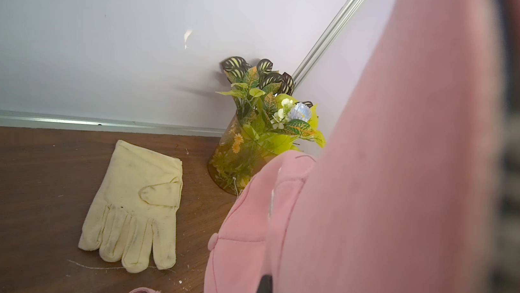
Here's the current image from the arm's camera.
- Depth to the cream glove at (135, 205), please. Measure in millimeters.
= 381
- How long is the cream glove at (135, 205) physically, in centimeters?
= 22.5
